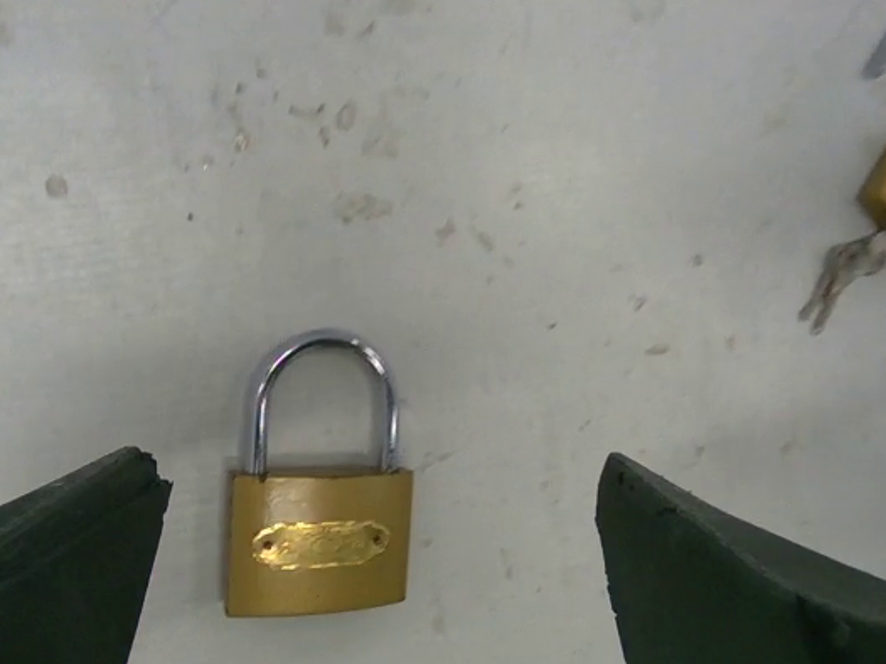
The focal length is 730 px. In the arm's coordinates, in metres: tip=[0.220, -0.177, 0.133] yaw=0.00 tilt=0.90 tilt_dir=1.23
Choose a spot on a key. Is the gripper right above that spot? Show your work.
Key: pixel (856, 258)
Where the gripper would land: (257, 412)
Gap right in the image ≈ 0.291 m
Gap up in the image ≈ 0.068 m
Image right, in the arm's axes = (cos(yaw), sin(yaw)) = (cos(0.00), sin(0.00)) = (1.000, 0.000)
Image up, in the arm's axes = (-sin(yaw), cos(yaw)) = (0.000, 1.000)
Move = gap right × image right + gap up × image up = 0.291 × (1.000, 0.000) + 0.068 × (0.000, 1.000) = (0.291, 0.068) m
Target = tip + move = (0.220, -0.177) + (0.291, 0.068) = (0.511, -0.109) m
Length of the move = √(0.291² + 0.068²) = 0.299 m
Lined up (within 0.02 m)? 0.299 ≥ 0.02, so no
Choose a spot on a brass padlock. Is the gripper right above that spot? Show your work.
Brass padlock: pixel (320, 523)
Where the gripper would land: (257, 412)
Gap right in the image ≈ 0.020 m
Gap up in the image ≈ -0.039 m
Image right, in the arm's axes = (cos(yaw), sin(yaw)) = (cos(0.00), sin(0.00)) = (1.000, 0.000)
Image up, in the arm's axes = (-sin(yaw), cos(yaw)) = (0.000, 1.000)
Move = gap right × image right + gap up × image up = 0.020 × (1.000, 0.000) + (-0.039) × (0.000, 1.000) = (0.020, -0.039) m
Target = tip + move = (0.220, -0.177) + (0.020, -0.039) = (0.240, -0.216) m
Length of the move = √(0.020² + (-0.039)²) = 0.044 m
Lined up (within 0.02 m)? 0.044 ≥ 0.02, so no
